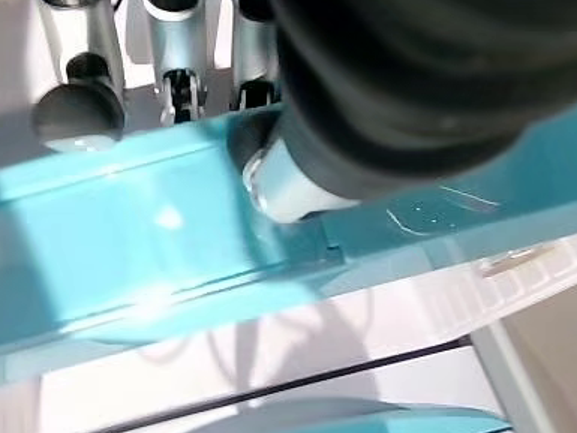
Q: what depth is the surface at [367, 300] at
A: 0.445 m, roughly.
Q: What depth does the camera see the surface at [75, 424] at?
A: The camera is 0.388 m from the surface at [75, 424].
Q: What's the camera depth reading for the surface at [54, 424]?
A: The camera is 0.387 m from the surface at [54, 424].
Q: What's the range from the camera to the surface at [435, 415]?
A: 0.398 m.
